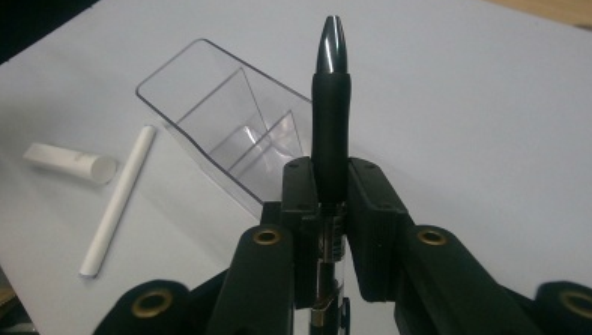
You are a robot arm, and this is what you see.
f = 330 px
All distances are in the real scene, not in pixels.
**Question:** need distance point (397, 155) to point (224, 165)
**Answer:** 15.1 centimeters

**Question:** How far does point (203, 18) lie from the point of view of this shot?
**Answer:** 40.6 centimeters

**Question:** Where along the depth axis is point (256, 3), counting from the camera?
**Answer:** 40.5 centimeters

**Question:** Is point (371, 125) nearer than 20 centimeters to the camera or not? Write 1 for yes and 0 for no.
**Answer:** 0

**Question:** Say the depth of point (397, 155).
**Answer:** 27.5 centimeters

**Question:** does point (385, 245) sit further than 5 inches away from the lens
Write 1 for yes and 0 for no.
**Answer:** 0

